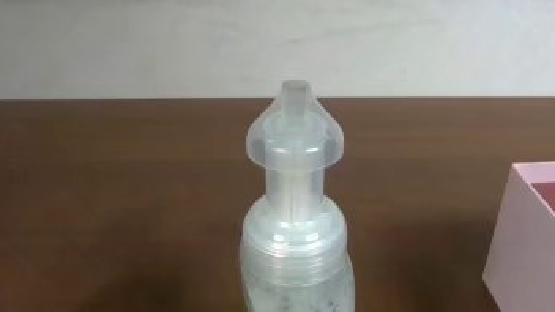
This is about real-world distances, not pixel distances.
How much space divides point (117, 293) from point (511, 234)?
0.26 m

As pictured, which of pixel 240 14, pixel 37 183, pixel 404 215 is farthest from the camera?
pixel 240 14

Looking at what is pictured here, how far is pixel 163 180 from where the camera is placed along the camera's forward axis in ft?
1.54

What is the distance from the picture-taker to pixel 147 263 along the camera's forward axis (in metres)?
0.37

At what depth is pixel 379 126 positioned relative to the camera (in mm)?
559

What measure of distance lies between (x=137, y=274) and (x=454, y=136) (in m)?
0.35

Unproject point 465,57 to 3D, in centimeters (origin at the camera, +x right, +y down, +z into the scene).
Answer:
(22.7, -11.8, 60.4)

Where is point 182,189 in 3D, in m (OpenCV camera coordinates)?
(-0.083, 0.030, 0.456)

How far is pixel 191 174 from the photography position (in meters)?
0.48

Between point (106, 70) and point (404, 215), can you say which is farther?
point (106, 70)

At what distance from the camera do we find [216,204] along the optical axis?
43.5 cm

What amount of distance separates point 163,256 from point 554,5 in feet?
1.67

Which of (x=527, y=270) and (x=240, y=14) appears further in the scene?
(x=240, y=14)

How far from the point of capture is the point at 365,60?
0.61 m

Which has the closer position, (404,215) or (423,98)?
(404,215)

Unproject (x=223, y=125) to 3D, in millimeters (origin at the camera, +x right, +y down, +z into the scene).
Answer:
(-59, -33, 568)

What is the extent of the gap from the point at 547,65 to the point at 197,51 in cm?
42.4

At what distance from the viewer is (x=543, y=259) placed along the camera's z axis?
26.4cm

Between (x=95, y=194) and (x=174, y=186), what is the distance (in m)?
0.07

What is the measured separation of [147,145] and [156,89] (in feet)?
0.42

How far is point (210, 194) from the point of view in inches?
17.63

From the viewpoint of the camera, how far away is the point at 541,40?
23.31 inches

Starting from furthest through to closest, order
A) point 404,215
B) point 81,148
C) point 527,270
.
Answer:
1. point 81,148
2. point 404,215
3. point 527,270
